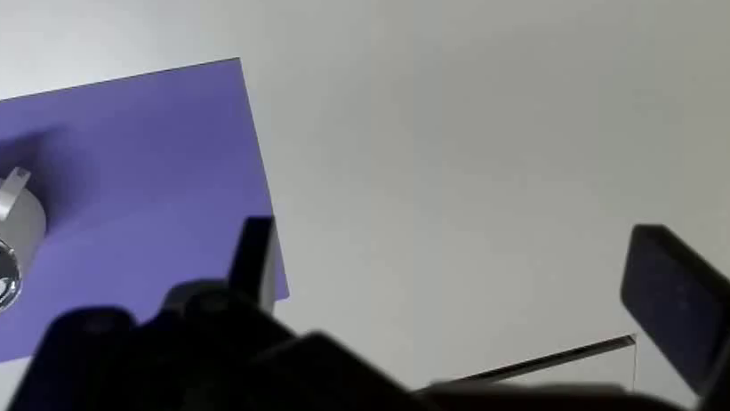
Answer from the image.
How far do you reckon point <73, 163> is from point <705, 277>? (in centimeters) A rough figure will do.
55 centimeters
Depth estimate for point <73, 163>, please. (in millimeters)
573 millimeters
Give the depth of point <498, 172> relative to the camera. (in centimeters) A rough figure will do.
69 centimeters
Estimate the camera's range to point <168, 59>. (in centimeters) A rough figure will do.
55 centimeters
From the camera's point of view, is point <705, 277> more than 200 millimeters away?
no
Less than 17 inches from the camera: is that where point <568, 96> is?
no
